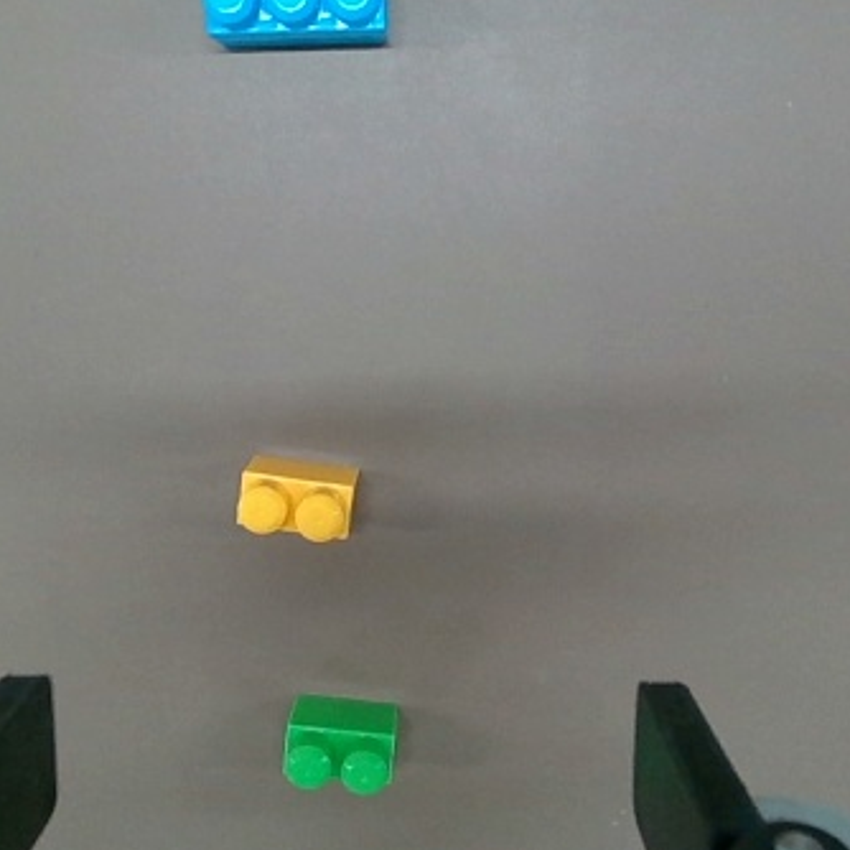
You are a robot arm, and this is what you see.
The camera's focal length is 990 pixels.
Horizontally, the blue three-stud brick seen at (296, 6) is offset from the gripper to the left.
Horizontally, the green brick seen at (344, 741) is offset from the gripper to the left.
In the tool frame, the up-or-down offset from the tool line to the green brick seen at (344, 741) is 21 centimetres down.
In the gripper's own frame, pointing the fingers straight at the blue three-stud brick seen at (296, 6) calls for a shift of 5 centimetres left and 20 centimetres up.
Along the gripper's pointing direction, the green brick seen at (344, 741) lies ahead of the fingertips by 38 centimetres.
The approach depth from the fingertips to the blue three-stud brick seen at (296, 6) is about 36 centimetres.
